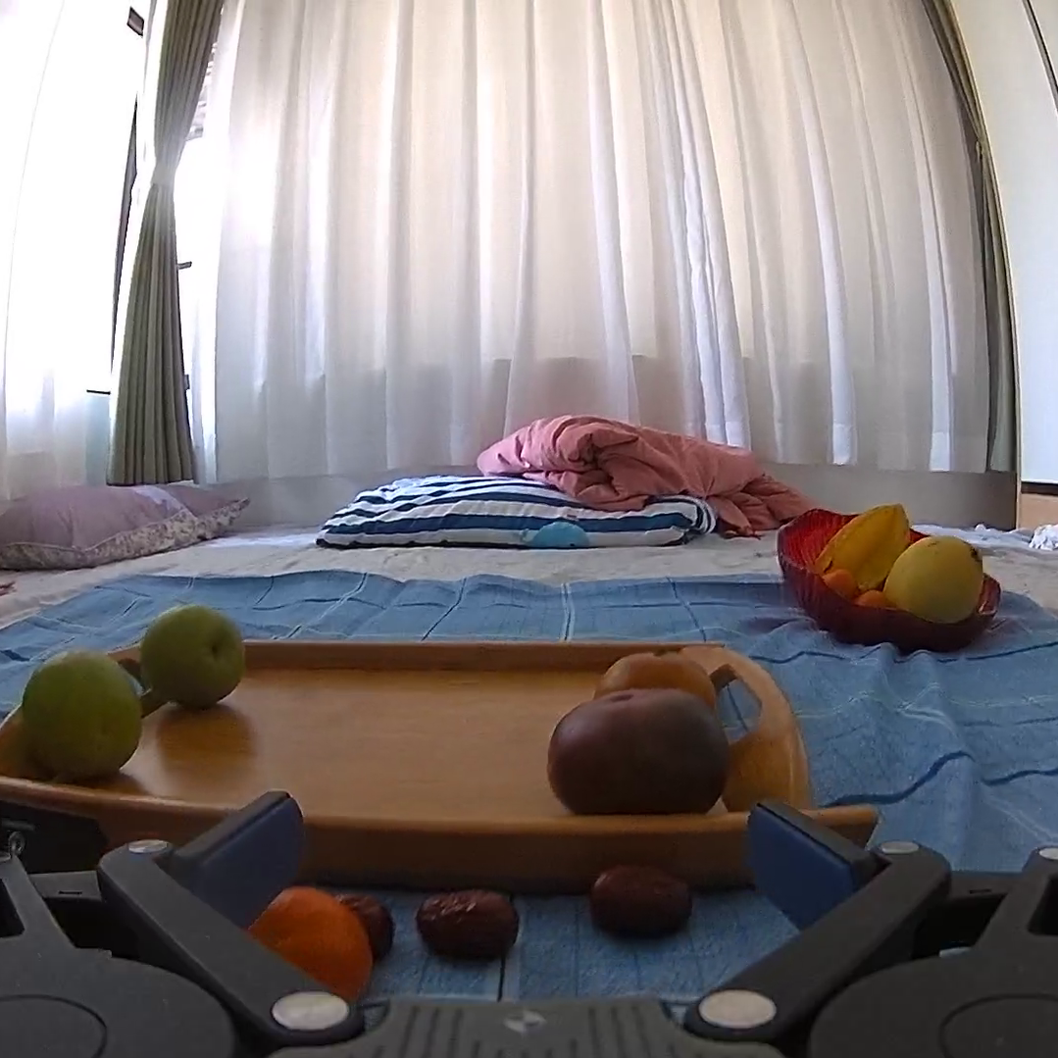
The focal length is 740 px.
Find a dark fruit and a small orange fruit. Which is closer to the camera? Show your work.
Dark fruit: at (630, 750), depth: about 24.2 cm
Small orange fruit: at (669, 670), depth: about 30.7 cm
Comparison: 24.2 < 30.7
Closer: dark fruit
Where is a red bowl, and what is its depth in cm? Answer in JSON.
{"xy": [865, 626], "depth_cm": 54.3}
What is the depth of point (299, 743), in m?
0.341
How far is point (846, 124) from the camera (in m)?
1.517
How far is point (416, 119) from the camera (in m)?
1.608
